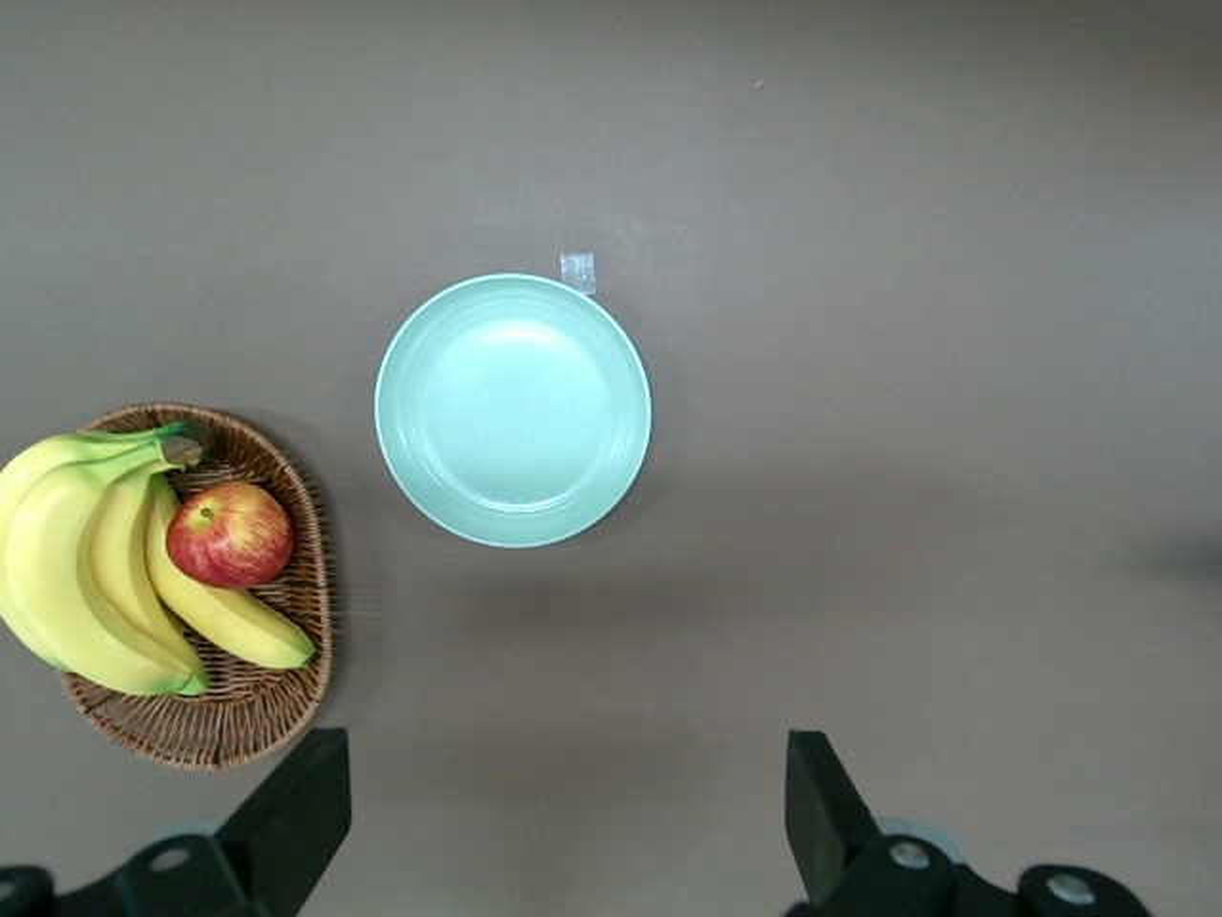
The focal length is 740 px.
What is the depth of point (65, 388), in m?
0.55
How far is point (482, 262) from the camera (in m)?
0.54
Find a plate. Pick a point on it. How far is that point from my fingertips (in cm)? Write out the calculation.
Where the fingertips would meet: at (570, 746), depth ≈ 16.4 cm
Plate: at (510, 400), depth ≈ 55.3 cm
Forward = object depth - fingertip depth = 55.3 - 16.4 = 38.9 cm
Right of the fingertips ≈ -6.9 cm
Down from the fingertips ≈ -11.2 cm
Total distance = √(forward² + right² + down²) = √(38.9² + (-6.9)² + (-11.2)²) = 41.1 cm
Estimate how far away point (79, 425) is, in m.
0.56
